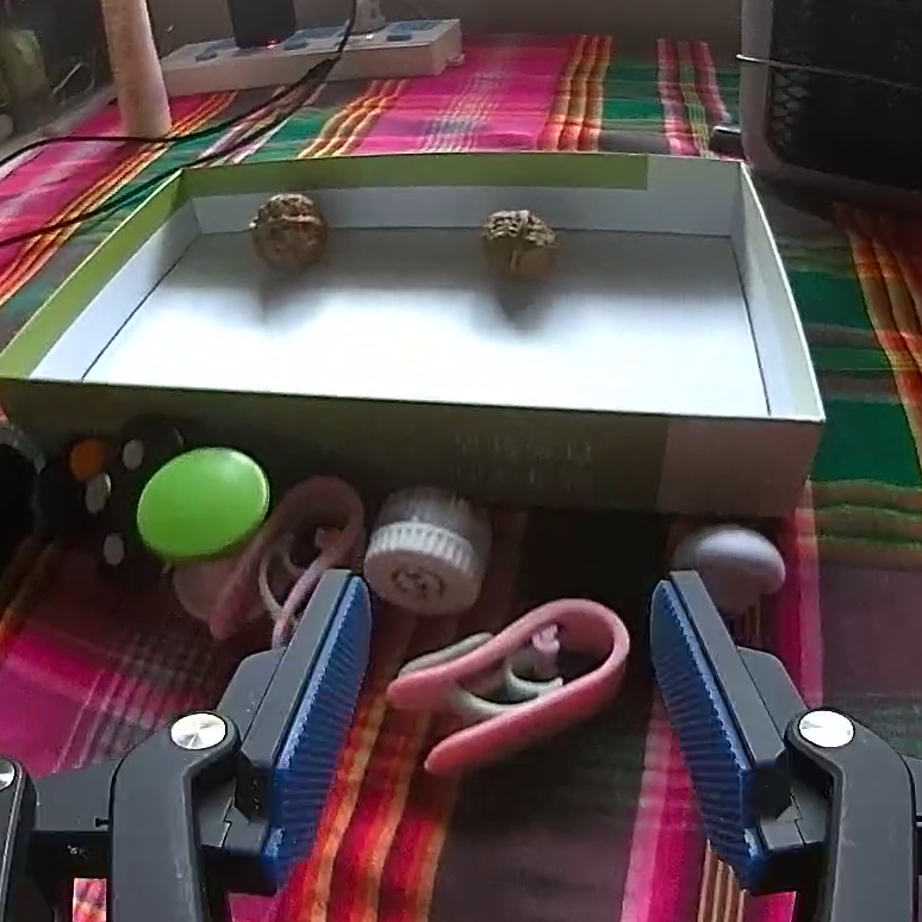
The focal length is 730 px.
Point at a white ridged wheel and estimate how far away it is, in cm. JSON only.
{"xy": [427, 554], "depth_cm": 15.1}
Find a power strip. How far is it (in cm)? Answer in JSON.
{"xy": [319, 53], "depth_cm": 46.8}
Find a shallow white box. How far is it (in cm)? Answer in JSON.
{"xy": [391, 428], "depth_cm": 17.2}
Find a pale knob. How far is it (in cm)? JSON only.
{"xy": [730, 554], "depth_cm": 14.9}
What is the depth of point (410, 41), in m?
0.461
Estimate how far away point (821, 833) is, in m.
0.064
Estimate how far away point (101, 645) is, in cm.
16.1
